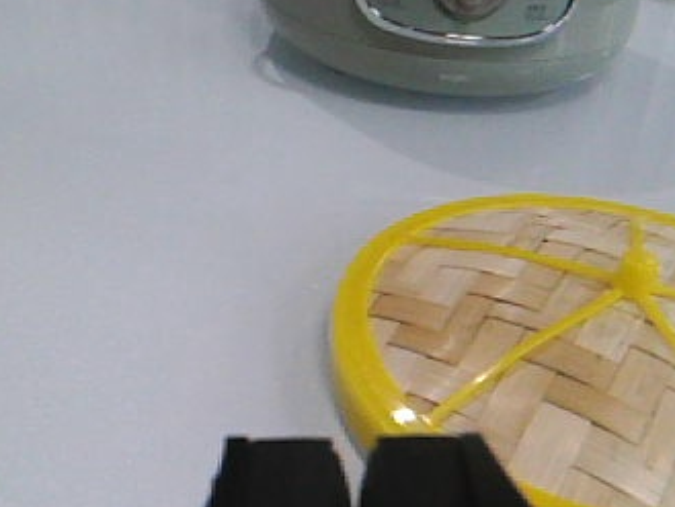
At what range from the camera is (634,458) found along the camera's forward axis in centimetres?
32.0

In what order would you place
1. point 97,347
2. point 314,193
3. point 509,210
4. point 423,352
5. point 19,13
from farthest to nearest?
point 19,13 → point 314,193 → point 509,210 → point 97,347 → point 423,352

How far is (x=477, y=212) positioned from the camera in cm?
45.4

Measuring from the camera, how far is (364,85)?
62.0 centimetres

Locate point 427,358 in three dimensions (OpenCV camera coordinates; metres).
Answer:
(0.032, 0.037, 0.359)

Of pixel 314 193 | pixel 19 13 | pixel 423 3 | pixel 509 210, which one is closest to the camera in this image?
pixel 509 210

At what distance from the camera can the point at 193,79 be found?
0.606 metres

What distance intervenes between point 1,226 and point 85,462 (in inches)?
6.14

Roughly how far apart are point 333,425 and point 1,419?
4.51 inches

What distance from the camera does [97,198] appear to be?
47.9cm

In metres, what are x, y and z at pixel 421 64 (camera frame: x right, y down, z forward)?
(0.047, -0.106, 0.567)

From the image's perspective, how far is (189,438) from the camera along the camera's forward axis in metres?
0.350

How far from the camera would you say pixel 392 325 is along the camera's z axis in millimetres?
376

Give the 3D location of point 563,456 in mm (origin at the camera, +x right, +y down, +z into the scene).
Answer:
(71, 64, 321)

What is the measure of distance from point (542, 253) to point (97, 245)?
19.2 centimetres

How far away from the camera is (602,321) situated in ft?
1.191

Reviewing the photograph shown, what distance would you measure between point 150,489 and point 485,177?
272 mm

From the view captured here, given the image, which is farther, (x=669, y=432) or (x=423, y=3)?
(x=423, y=3)

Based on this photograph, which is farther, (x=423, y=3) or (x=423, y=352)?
(x=423, y=3)

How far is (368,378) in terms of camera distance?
13.92 inches

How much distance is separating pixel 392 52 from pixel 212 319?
0.748 feet

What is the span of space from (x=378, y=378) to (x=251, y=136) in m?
0.230

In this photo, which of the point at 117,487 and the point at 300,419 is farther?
the point at 300,419
